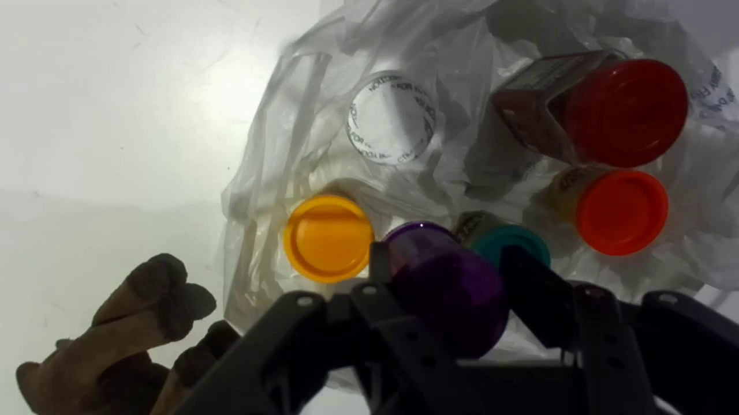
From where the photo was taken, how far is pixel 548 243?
29.8 cm

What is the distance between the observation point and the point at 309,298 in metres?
0.12

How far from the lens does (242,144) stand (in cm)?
27.4

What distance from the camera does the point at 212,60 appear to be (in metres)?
0.26

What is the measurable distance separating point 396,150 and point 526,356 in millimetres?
181

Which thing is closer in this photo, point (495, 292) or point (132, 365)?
point (495, 292)

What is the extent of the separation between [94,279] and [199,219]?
0.09m

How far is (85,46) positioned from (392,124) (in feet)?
0.66

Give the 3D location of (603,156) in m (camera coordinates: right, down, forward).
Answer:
(0.097, -0.023, 0.178)

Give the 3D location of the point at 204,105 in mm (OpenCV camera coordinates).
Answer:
(-105, -66, 266)

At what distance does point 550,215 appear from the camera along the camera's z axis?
0.956ft

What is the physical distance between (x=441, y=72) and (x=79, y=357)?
281 millimetres

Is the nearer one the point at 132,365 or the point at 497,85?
the point at 497,85

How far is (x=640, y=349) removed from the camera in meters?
0.11

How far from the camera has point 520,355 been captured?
0.29 m

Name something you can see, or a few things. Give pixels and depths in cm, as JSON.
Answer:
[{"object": "white-capped bottle", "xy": [392, 117], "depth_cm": 18.9}]

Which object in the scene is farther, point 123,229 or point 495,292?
point 123,229

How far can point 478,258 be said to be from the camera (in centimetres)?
15.5
